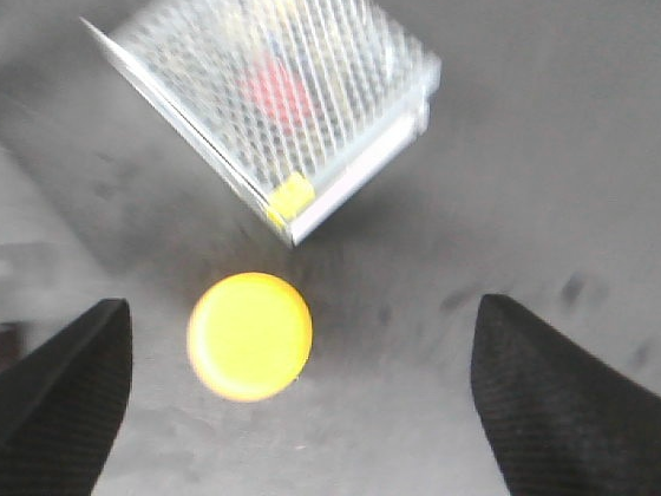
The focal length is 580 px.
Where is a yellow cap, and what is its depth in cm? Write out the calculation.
Position in the image: (249, 327)
Endpoints: (249, 273), (249, 400)
Span in pixels = 400 − 273 = 127 px
Actual span ≈ 4.0 cm
Depth = focal length × actual span / span in pixels = 580 × 4.0 / 127 = 18.3 cm
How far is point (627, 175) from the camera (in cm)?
28.9
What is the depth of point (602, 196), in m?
0.285
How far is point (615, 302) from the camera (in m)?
0.271
